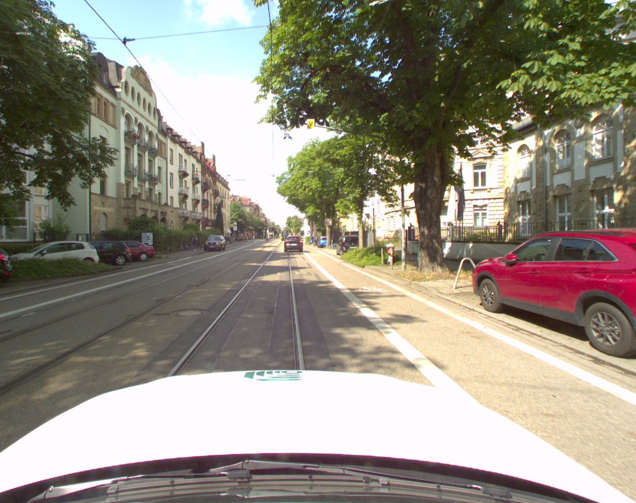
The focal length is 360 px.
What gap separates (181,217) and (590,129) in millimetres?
47714

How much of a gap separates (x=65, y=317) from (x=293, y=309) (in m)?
4.55

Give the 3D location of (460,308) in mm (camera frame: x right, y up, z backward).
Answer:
(3053, -1212, -8492)

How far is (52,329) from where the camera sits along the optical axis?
18.2 ft

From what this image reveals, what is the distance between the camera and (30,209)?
21516 millimetres

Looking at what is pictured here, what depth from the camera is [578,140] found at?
20.4 metres

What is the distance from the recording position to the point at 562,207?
22226mm

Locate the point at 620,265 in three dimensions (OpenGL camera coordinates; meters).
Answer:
(3.84, -0.16, -5.26)

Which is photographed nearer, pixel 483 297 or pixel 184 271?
pixel 483 297

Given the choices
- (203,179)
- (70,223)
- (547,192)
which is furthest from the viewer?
(203,179)

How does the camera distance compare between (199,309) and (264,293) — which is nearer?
(199,309)

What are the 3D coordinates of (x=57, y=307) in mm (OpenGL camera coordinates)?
(-5895, -1252, -7400)

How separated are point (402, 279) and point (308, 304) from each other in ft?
19.1

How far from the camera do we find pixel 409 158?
41.4 feet

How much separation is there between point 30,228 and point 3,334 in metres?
21.8

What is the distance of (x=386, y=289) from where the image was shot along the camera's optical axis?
10922 millimetres

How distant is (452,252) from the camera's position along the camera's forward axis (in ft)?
68.4

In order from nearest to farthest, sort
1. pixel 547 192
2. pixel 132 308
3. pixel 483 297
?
pixel 132 308 → pixel 483 297 → pixel 547 192

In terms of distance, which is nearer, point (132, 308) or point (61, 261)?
point (132, 308)

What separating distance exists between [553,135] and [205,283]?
2122cm

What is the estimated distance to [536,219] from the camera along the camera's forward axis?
23699mm

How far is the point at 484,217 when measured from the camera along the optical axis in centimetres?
3589

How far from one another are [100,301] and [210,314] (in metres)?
3.36
